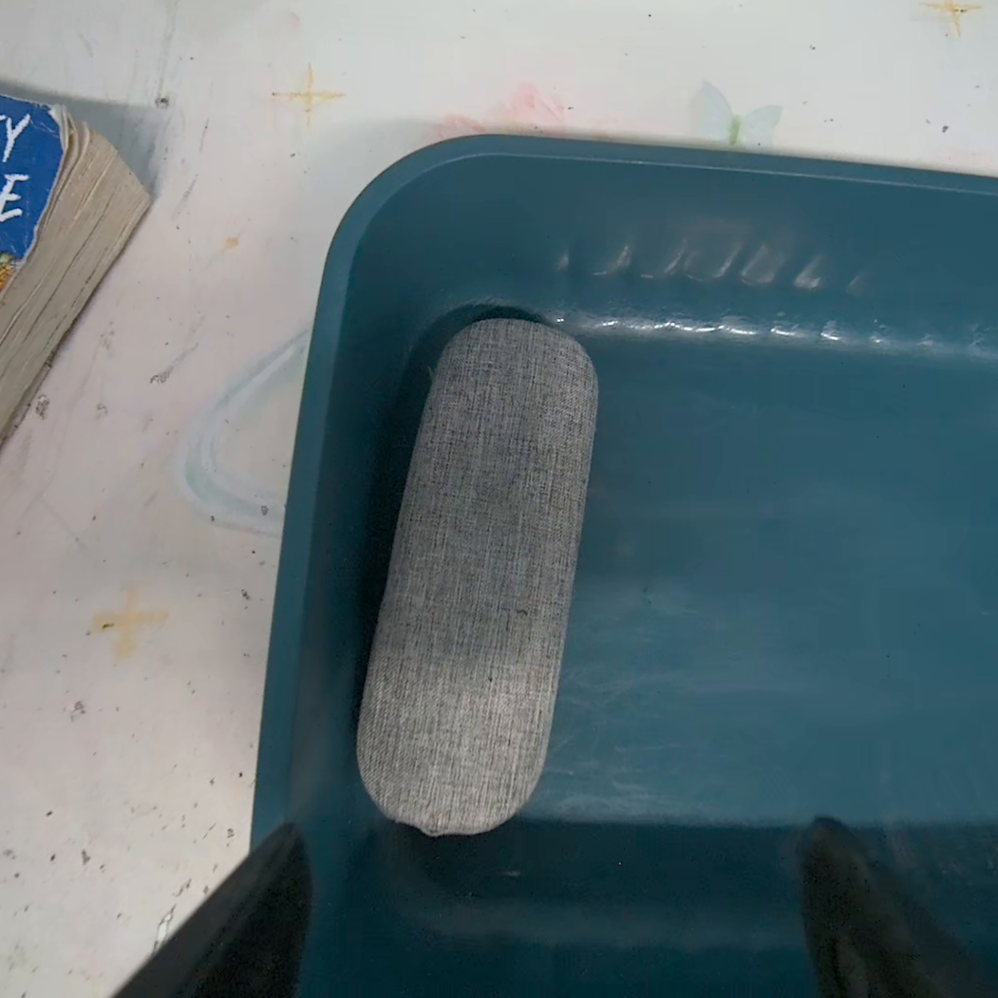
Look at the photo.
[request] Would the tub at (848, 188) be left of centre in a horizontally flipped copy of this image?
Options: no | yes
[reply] yes
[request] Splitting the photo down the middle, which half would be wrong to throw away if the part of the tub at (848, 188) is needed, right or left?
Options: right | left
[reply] right
